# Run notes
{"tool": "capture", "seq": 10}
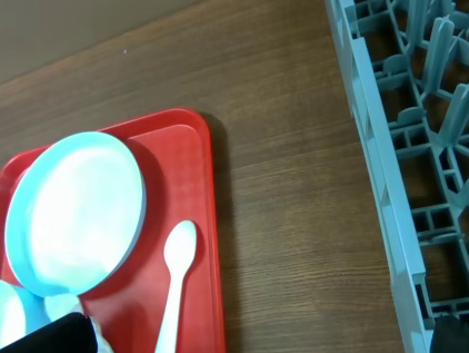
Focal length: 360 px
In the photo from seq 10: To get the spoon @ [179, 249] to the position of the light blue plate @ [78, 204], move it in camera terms 12.9 cm left, 4.3 cm up and 6.2 cm forward.
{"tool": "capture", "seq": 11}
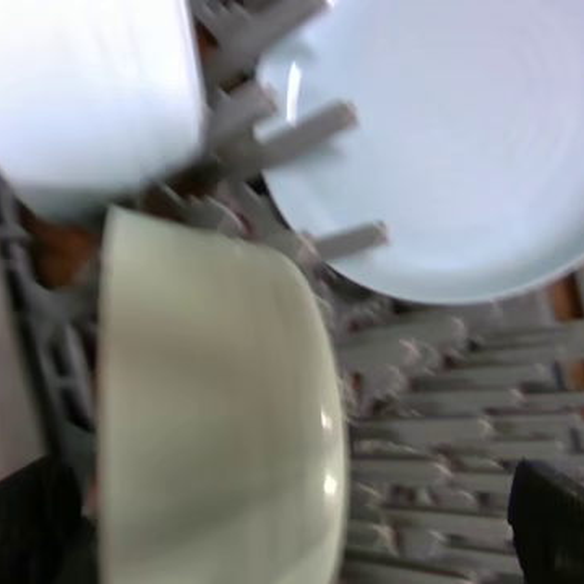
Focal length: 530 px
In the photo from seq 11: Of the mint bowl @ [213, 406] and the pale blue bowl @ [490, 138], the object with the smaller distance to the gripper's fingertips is the mint bowl.
